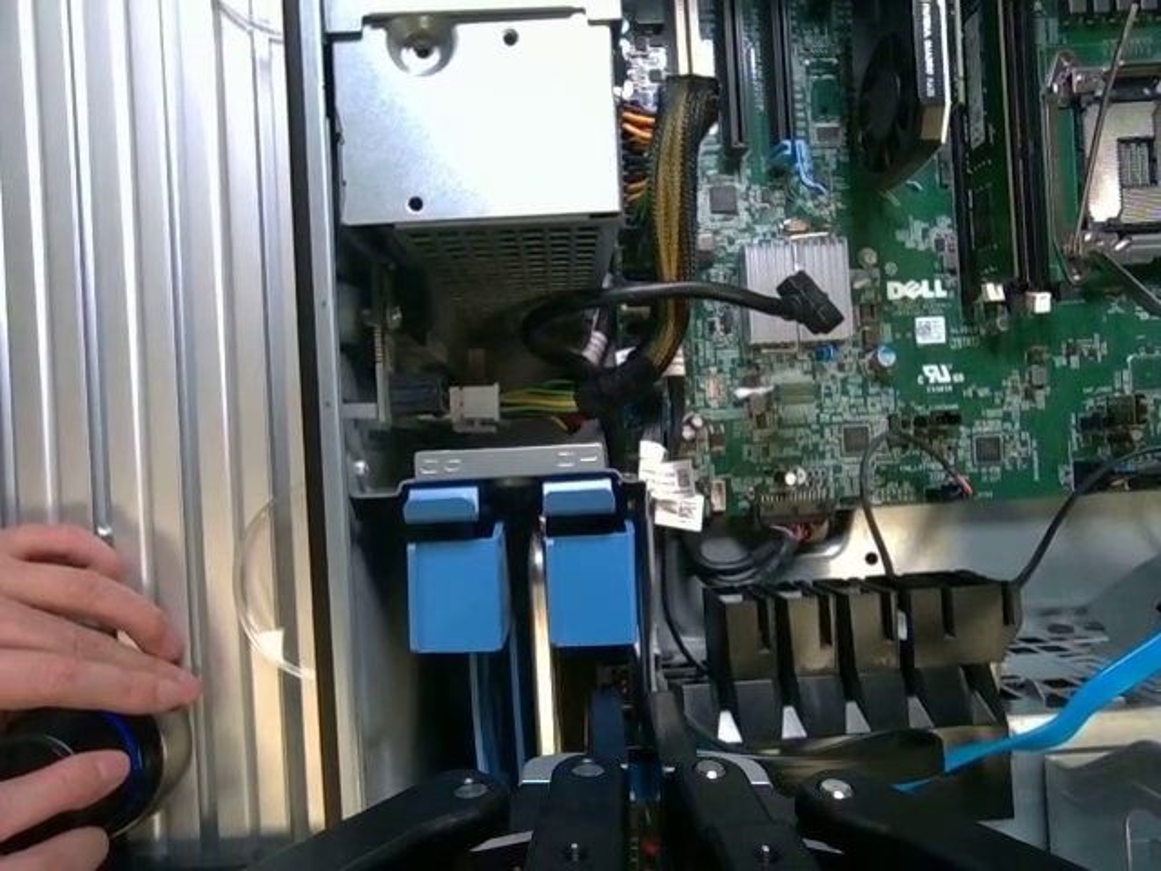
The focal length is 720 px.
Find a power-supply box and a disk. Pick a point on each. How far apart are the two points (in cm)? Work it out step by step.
Power-supply box: at (481, 118), depth ≈ 16.1 cm
Disk: at (590, 565), depth ≈ 17.0 cm
Gap across the image ≈ 10.6 cm
Depth gap = 17.0 - 16.1 = 0.9 cm
Total distance = √(gap across the image² + depth gap²) = √(10.6² + 0.9²) = 10.6 cm
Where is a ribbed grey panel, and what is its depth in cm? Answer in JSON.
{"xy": [182, 363], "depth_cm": 33.1}
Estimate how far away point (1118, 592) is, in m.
0.271
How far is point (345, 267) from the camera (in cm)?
16.7
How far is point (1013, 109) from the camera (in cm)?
30.9
